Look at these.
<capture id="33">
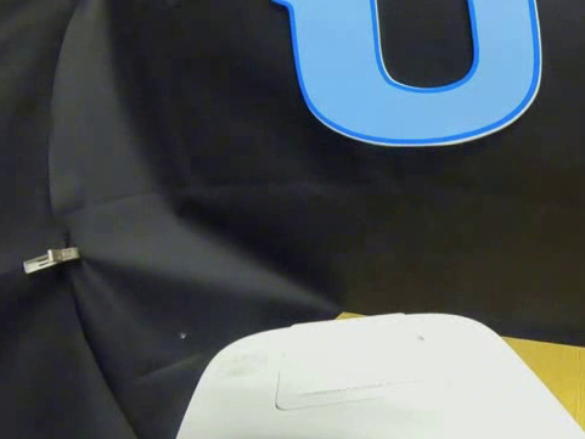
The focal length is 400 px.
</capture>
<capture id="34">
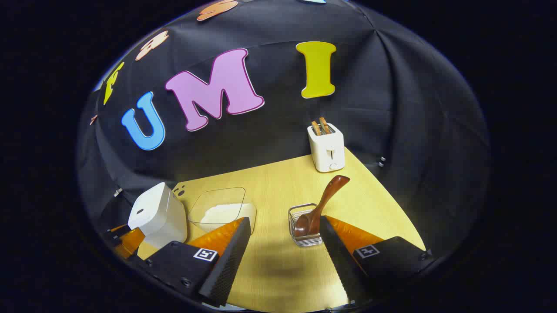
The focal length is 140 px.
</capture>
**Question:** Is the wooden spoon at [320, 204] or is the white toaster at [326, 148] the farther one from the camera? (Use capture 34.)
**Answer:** white toaster

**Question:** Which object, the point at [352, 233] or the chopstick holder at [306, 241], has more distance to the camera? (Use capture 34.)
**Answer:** chopstick holder at [306, 241]

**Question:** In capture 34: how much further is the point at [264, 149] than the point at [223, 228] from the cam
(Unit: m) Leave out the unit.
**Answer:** 0.568

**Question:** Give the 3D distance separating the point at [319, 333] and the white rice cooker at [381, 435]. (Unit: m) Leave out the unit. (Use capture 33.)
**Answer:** 0.123

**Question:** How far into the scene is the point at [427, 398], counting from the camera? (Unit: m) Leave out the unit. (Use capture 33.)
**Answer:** 0.187

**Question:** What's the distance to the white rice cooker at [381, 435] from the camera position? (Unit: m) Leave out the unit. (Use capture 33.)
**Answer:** 0.165

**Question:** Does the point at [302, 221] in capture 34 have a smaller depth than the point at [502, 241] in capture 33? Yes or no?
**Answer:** Yes

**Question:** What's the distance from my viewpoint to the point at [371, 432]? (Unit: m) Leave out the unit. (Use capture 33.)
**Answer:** 0.169

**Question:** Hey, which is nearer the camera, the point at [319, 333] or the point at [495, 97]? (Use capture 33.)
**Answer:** point at [319, 333]

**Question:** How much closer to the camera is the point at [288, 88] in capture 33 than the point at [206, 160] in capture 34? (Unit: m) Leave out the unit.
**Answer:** 0.176

